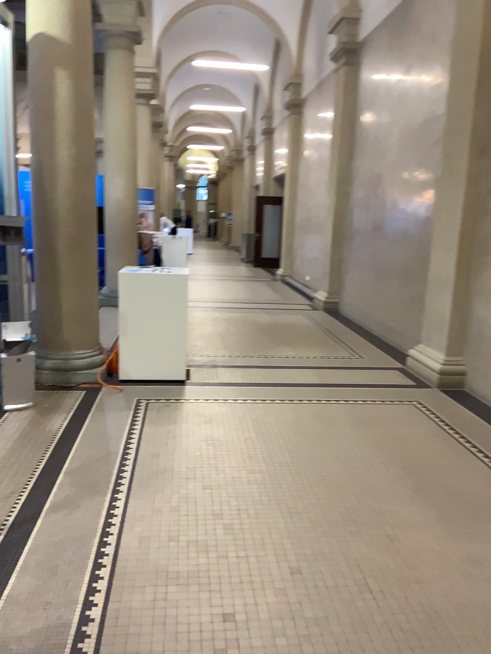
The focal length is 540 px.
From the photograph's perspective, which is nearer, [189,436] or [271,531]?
[271,531]

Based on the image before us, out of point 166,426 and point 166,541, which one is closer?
point 166,541

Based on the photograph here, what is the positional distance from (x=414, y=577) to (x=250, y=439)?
5.24ft

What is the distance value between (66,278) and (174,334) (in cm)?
104

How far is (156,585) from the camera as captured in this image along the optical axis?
2227 mm

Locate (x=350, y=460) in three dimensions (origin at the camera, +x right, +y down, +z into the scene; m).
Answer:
(0.68, 0.90, 3.49)

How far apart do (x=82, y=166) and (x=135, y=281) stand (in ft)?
3.46

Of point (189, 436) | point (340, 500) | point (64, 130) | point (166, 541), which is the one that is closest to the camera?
point (166, 541)

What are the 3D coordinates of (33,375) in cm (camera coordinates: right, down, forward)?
(-169, 45, 433)

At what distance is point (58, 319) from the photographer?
471 cm

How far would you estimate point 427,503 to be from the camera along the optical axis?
298 cm

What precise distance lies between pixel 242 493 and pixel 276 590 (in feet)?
2.64

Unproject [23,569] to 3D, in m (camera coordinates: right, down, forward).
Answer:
(-0.93, 1.05, 2.28)

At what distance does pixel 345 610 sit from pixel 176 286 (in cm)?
314

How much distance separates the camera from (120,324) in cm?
482

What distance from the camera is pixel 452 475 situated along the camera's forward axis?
3.32 m

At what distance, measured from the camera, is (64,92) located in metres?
4.42

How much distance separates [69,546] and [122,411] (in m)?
1.75

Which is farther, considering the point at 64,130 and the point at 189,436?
the point at 64,130

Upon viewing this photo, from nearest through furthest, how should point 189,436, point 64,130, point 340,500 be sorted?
1. point 340,500
2. point 189,436
3. point 64,130

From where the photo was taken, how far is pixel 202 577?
228cm

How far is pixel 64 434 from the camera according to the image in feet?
12.1

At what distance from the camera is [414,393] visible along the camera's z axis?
4859 mm
